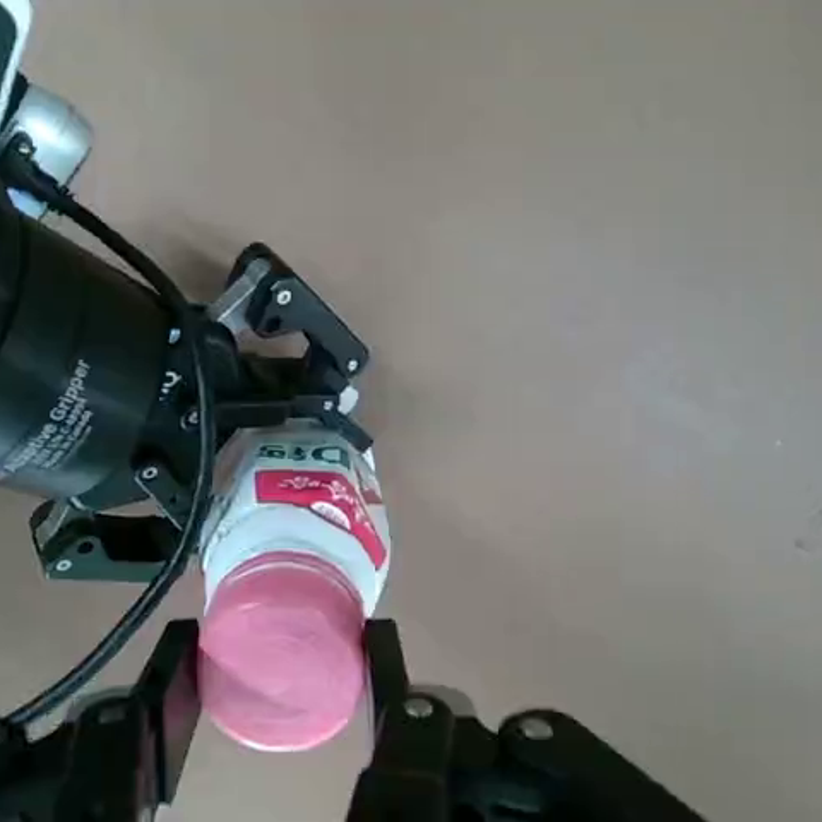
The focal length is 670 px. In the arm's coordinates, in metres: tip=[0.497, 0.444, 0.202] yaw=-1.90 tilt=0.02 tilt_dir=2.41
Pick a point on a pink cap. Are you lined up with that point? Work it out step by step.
Pink cap: pixel (279, 660)
Where the gripper would land: (286, 646)
Offset right in the picture ≈ -0.002 m
Offset up in the picture ≈ 0.002 m
Picture right, in the arm's axes = (cos(yaw), sin(yaw)) = (cos(-1.90), sin(-1.90)) = (-0.323, -0.946)
Picture up, in the arm's axes = (-sin(yaw), cos(yaw)) = (0.946, -0.323)
Move = offset right · picture right + offset up · picture up = -0.002 · (-0.323, -0.946) + 0.002 · (0.946, -0.323) = (0.003, 0.001) m
New position = tip + move = (0.497, 0.444) + (0.003, 0.001) = (0.500, 0.445) m
Distance to move = √(0.003² + 0.001²) = 0.003 m
Lined up (within 0.02 m)? 0.003 < 0.02, so yes
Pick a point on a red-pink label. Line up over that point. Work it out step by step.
Red-pink label: pixel (329, 495)
Where the gripper would land: (286, 646)
Offset right in the picture ≈ 0.010 m
Offset up in the picture ≈ 0.026 m
Picture right, in the arm's axes = (cos(yaw), sin(yaw)) = (cos(-1.90), sin(-1.90)) = (-0.323, -0.946)
Picture up, in the arm's axes = (-sin(yaw), cos(yaw)) = (0.946, -0.323)
Move = offset right · picture right + offset up · picture up = 0.010 · (-0.323, -0.946) + 0.026 · (0.946, -0.323) = (0.021, -0.018) m
New position = tip + move = (0.497, 0.444) + (0.021, -0.018) = (0.518, 0.426) m
Distance to move = √(0.021² + (-0.018)²) = 0.028 m
Lined up before the move (within 0.02 m)? 0.028 ≥ 0.02, so no
